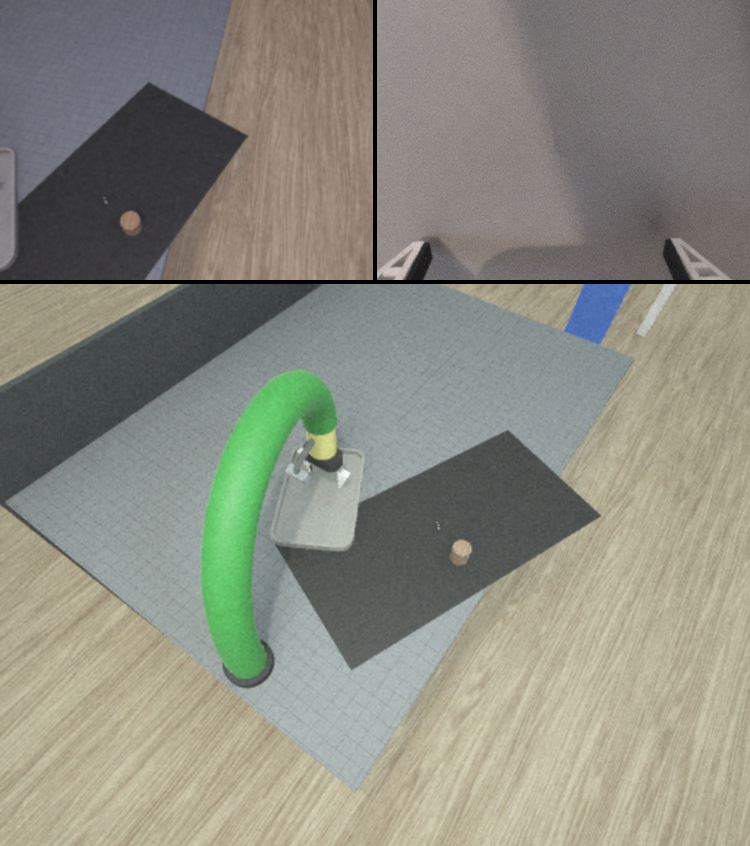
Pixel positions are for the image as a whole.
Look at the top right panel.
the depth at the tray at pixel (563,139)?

Roughly 10 cm from the viewpoint.

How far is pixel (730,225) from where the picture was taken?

Roughly 11 cm.

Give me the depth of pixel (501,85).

Somewhere near 9 cm.

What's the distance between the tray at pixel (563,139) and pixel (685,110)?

It's about 4 cm.

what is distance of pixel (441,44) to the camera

Depth: 8 cm.

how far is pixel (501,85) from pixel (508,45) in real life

I get 1 cm.

